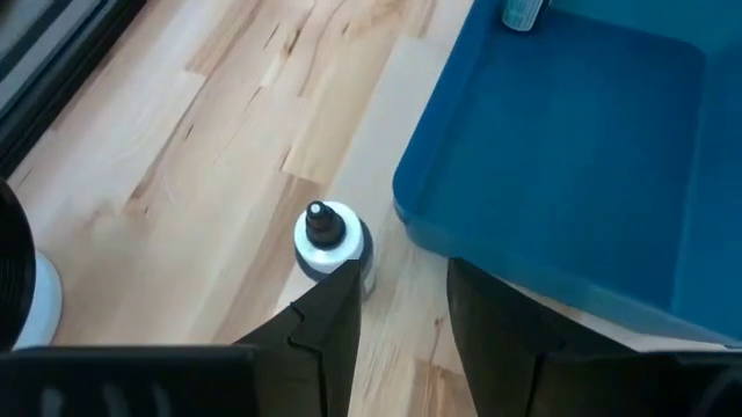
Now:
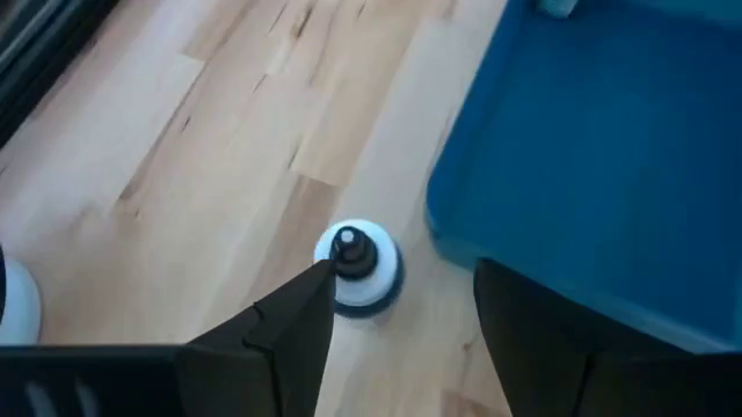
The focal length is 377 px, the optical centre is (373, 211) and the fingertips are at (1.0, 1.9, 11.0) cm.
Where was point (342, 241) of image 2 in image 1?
[311, 212]
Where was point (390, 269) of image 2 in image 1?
[356, 239]
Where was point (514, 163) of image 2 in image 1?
[477, 159]
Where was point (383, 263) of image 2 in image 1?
[350, 234]
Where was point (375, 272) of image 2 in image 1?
[342, 243]
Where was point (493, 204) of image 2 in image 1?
[459, 195]
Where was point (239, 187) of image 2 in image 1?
[236, 185]
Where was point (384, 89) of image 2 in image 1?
[365, 99]
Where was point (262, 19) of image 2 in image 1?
[257, 38]
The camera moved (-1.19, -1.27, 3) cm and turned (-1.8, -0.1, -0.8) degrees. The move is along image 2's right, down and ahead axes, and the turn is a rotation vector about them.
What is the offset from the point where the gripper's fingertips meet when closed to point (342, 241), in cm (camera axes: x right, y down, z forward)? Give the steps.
Match in image 1: (311, 212)
Lens distortion: small
Corrected for the turn = (311, 212) rotated by (1.8, 0.1, 0.8) degrees = (312, 199)
Shift in y = 199 - 241 = -42 px
Pixels from centre = 199 - 211 = -12 px
Depth = (focal length * move down - pixels from centre * move ahead) / shift = (377 * (-1.27) - (-12) * 3) / (-42) = (-478.79 - (-36)) / (-42) = -442.79 / (-42) = 10.5 cm
Right of the camera = (x - centre x) * depth / focal length = (342 - 373) * 10.5 / 377 = -0.9 cm
Down from the camera = (y - centre y) * depth / focal length = (241 - 211) * 10.5 / 377 = 0.8 cm
From the fingertips = (right, down, depth) - fingertips = (-0.9, 0.8, 10.5) - (1.0, 1.9, 11.0) = (-1.9, -1.1, -0.5) cm
Would closing now pinch that exact spot? maybe
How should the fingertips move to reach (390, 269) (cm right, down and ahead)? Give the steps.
Match in image 1: (356, 239)
Lens distortion: small
Corrected for the turn = (356, 239) rotated by (1.8, 0.1, 0.8) degrees = (356, 227)
Shift in y = 227 - 269 = -42 px
Pixels from centre = 227 - 211 = 16 px
Depth = (focal length * move down - pixels from centre * move ahead) / shift = (377 * (-1.27) - 16 * 3) / (-42) = (-478.79 - 48) / (-42) = -526.79 / (-42) = 12.5 cm
Right of the camera = (x - centre x) * depth / focal length = (390 - 373) * 12.5 / 377 = 0.6 cm
Down from the camera = (y - centre y) * depth / focal length = (269 - 211) * 12.5 / 377 = 1.9 cm
From the fingertips = (right, down, depth) - fingertips = (0.6, 1.9, 12.5) - (1.0, 1.9, 11.0) = (-0.4, 0.0, 1.5) cm
Would closing now pinch that exact spot? maybe
